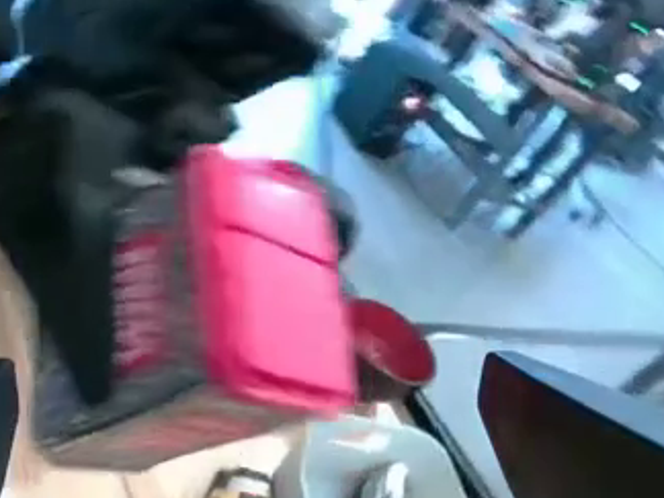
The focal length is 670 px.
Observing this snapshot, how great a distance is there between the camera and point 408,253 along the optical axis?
10.190ft

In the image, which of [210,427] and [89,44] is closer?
[210,427]

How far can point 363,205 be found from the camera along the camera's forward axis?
127.31 inches

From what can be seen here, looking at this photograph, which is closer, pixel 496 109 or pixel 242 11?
pixel 242 11

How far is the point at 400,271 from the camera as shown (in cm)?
291.2

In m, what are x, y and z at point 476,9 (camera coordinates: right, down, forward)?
(0.771, -1.320, 3.944)

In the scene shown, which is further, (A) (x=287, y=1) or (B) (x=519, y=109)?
(B) (x=519, y=109)

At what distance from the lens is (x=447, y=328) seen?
9.179 feet

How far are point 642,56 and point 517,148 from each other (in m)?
0.955

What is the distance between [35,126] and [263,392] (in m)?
0.093

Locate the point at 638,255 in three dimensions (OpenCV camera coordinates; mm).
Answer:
(1951, 49, 4769)

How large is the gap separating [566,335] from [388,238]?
96.7 centimetres

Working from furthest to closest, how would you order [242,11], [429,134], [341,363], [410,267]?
[429,134]
[410,267]
[242,11]
[341,363]

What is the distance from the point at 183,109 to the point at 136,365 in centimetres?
9.3

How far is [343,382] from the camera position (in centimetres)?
16.1

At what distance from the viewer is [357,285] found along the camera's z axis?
2.621 metres

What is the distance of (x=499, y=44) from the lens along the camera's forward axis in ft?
12.117

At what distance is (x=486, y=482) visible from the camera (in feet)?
2.287

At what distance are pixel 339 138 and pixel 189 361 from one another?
363.3 cm

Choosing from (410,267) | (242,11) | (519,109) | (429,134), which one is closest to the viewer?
(242,11)

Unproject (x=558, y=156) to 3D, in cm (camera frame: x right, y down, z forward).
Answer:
(115.9, -47.8, 379.8)

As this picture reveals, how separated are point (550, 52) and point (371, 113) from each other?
3.073 feet

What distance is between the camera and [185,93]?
0.700 ft
